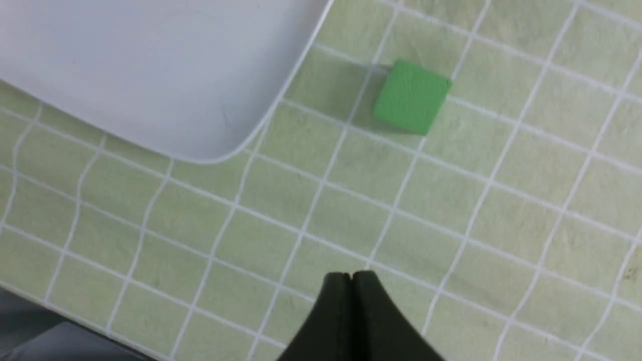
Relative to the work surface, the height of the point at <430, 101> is 35 mm.
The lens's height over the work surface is 291 mm.
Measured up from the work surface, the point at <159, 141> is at 17 mm.
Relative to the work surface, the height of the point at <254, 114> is 17 mm.
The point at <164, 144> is 18 mm above the work surface.
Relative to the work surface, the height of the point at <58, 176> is 0 mm.
